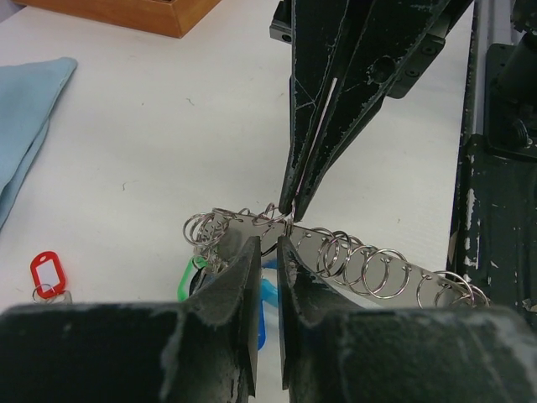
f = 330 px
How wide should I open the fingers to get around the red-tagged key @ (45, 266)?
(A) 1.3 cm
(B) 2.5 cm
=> B
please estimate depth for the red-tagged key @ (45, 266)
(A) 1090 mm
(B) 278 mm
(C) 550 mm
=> B
